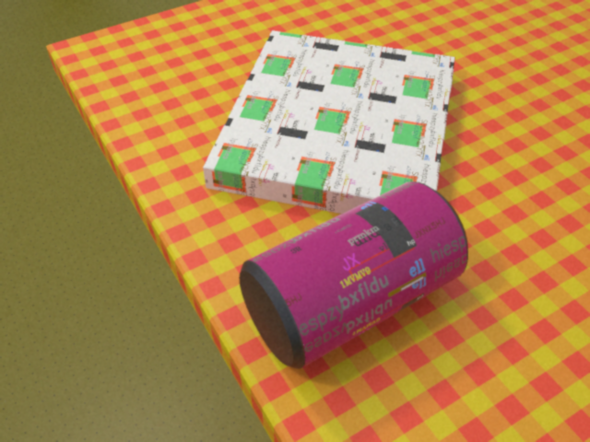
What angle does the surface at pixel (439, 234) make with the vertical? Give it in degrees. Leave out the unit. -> 54
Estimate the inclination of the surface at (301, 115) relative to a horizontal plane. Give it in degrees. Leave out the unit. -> 0
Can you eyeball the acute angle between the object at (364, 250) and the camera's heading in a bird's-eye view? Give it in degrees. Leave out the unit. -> 57
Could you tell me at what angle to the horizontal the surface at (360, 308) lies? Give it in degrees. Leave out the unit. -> 65
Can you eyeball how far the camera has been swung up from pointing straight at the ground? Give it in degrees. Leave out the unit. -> 41
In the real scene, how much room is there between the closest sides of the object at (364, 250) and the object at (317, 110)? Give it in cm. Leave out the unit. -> 0.8
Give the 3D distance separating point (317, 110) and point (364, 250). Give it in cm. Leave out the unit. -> 17.6
